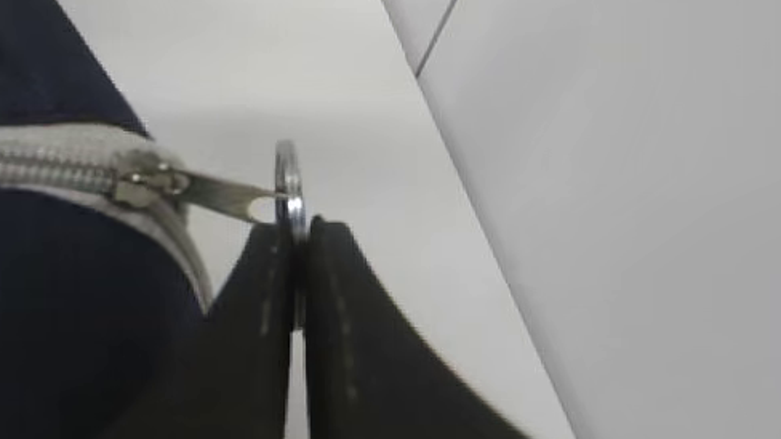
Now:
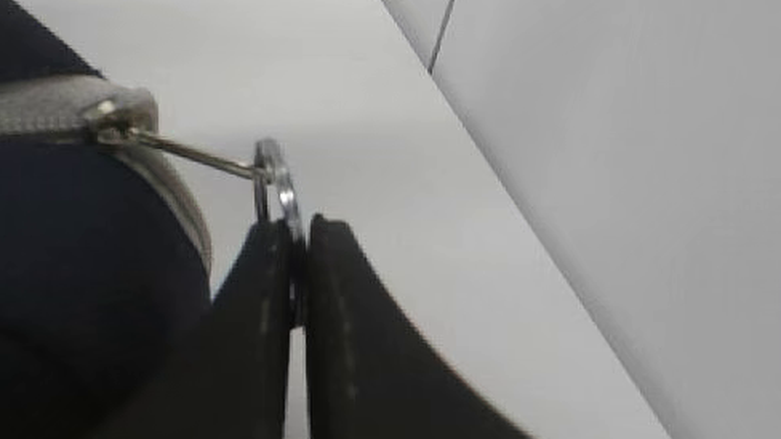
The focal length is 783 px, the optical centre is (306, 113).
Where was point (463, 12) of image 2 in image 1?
[456, 26]
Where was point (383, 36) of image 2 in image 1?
[377, 33]
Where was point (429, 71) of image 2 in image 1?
[416, 75]
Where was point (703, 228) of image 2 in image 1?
[642, 277]
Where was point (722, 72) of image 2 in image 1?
[681, 145]
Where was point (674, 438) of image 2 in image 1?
out of view
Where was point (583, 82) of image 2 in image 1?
[557, 121]
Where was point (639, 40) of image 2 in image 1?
[613, 96]
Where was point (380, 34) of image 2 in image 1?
[374, 31]
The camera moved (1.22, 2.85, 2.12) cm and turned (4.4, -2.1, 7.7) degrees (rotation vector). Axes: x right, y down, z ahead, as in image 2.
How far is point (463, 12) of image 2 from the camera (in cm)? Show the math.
Match in image 1: (456, 26)
Lens distortion: small
With the camera's turn undone = (456, 26) rotated by (-4.4, 2.1, -7.7) degrees = (476, 65)
Disparity in y = 65 − 12 = 53 px
Pixels from centre = 65 − 113 = -48 px
Depth = (focal length × move down − pixels from centre × move ahead) ÷ disparity = (783 × 2.85 − (-48) × 2.12) ÷ 53 = (2231.55 − (-101.76)) ÷ 53 = 2333.31 ÷ 53 = 44.0 cm
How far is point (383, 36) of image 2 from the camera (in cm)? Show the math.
Match in image 1: (377, 33)
Lens distortion: small
With the camera's turn undone = (377, 33) rotated by (-4.4, 2.1, -7.7) degrees = (398, 82)
Disparity in y = 82 − 36 = 46 px
Pixels from centre = 82 − 113 = -31 px
Depth = (focal length × move down − pixels from centre × move ahead) ÷ disparity = (783 × 2.85 − (-31) × 2.12) ÷ 46 = (2231.55 − (-65.72)) ÷ 46 = 2297.27 ÷ 46 = 49.9 cm
